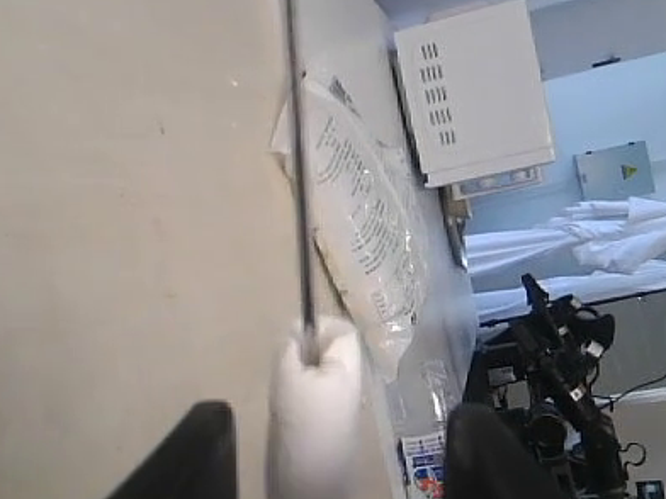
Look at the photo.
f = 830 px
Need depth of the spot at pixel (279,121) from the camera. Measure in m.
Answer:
0.713 m
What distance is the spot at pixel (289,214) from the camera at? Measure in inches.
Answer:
27.5 in
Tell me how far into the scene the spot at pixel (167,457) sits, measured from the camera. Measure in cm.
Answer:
9.9 cm
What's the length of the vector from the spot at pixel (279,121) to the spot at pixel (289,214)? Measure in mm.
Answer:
83 mm
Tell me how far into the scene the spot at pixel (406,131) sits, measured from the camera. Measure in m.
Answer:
1.528 m
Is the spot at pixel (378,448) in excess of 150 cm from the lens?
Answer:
nope
